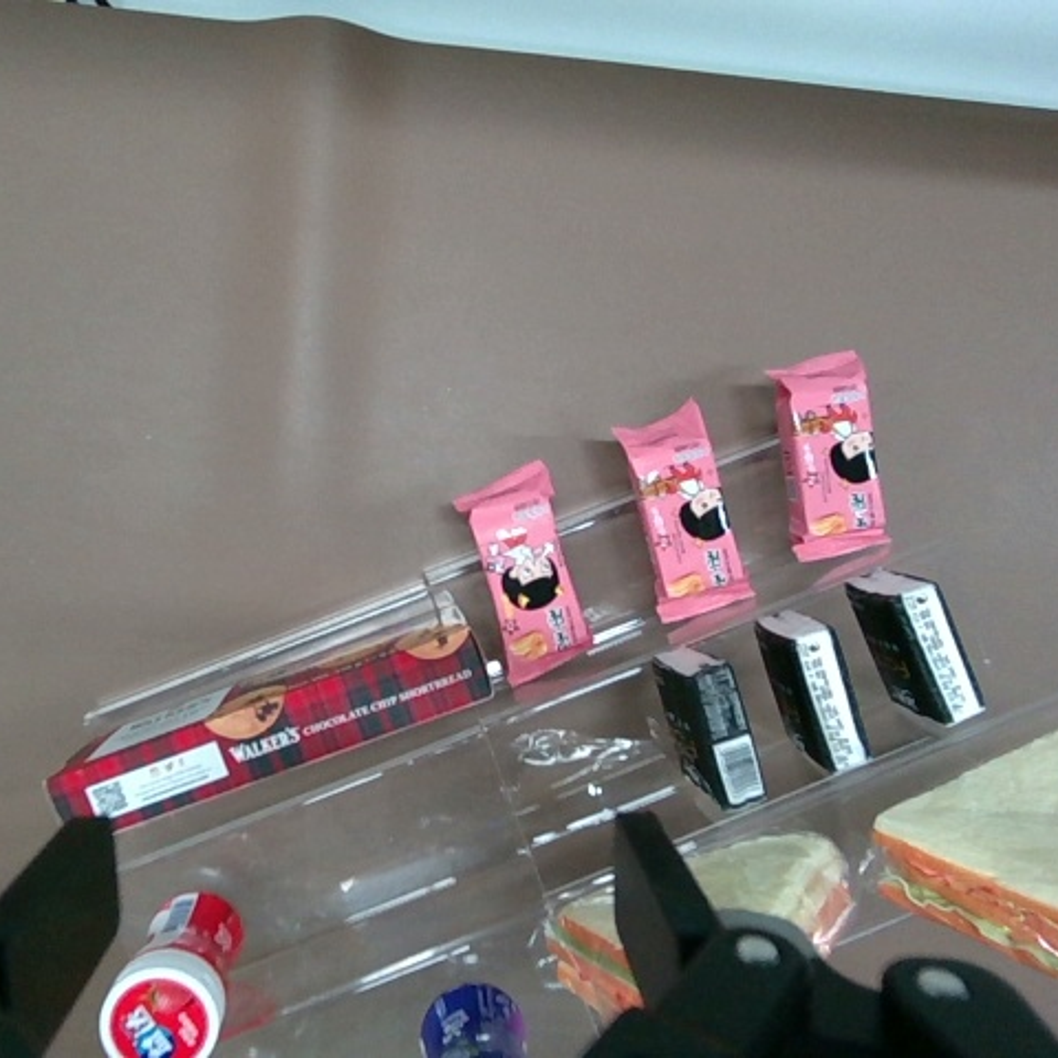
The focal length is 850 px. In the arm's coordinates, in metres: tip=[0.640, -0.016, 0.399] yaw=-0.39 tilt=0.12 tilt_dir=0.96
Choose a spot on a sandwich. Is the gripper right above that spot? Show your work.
Sandwich: at (1006, 854)
Spot straight below the gripper: (399, 608)
Gap right in the image ≈ 0.263 m
Gap up in the image ≈ -0.092 m
Image right, in the arm's axes = (cos(yaw), sin(yaw)) = (cos(-0.39), sin(-0.39)) = (0.925, -0.380)
Image up, in the arm's axes = (-sin(yaw), cos(yaw)) = (0.380, 0.925)
Move = gap right × image right + gap up × image up = 0.263 × (0.925, -0.380) + (-0.092) × (0.380, 0.925) = (0.208, -0.185) m
Target = tip + move = (0.640, -0.016) + (0.208, -0.185) = (0.848, -0.201) m
Distance to move = √(0.208² + (-0.185)²) = 0.278 m
Lined up (within 0.02 m)? 0.278 ≥ 0.02, so no
